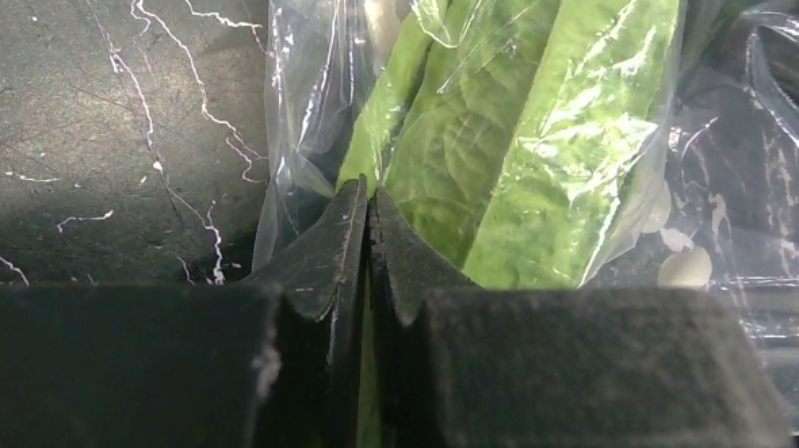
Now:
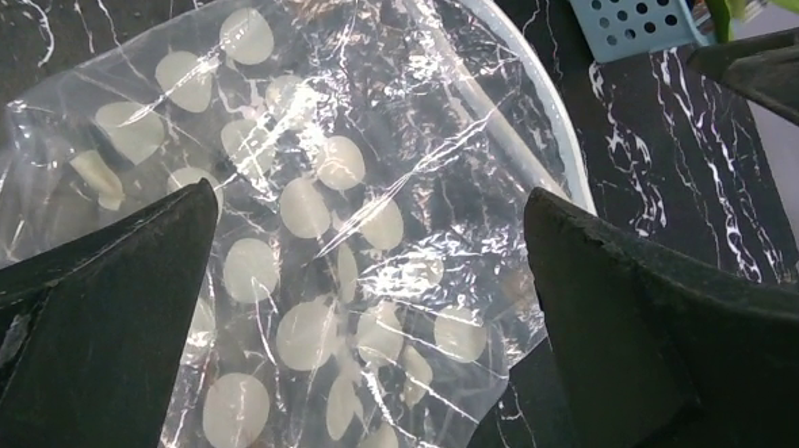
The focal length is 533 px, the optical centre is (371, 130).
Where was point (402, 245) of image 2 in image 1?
hidden
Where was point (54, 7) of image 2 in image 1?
out of view
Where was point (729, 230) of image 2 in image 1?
out of view
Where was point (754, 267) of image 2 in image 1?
out of view
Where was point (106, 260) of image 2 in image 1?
on the gripper
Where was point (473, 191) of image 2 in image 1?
hidden
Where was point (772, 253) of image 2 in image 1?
out of view
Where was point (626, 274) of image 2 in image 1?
on the gripper
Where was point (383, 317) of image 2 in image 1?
hidden
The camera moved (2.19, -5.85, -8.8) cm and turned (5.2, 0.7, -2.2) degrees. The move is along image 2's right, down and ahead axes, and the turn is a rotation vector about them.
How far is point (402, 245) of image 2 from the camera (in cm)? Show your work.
Match in image 1: hidden, so can't triangulate
Depth by eye ≈ 29.8 cm
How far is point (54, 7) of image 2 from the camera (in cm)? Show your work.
Match in image 1: out of view, so can't triangulate
Depth by eye ≈ 22.5 cm
